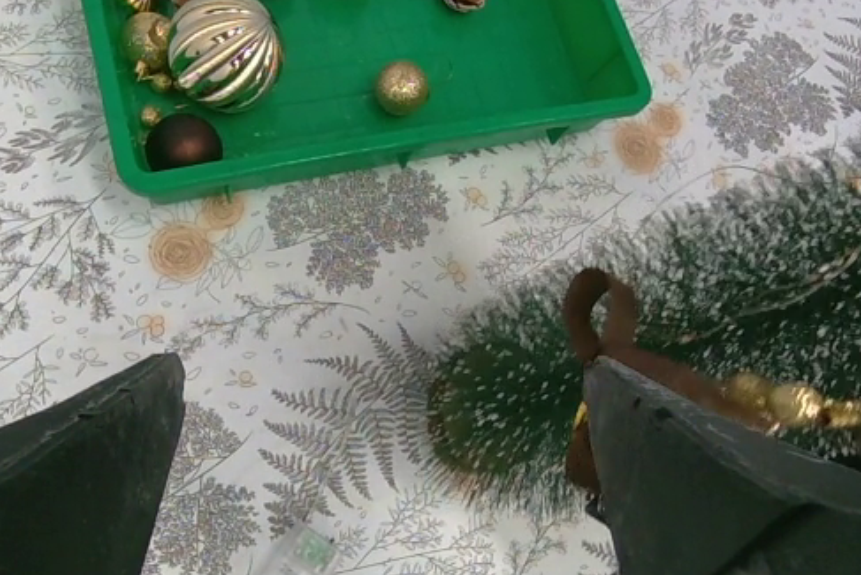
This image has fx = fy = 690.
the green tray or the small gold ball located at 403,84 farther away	The green tray.
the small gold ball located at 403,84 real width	3.7 cm.
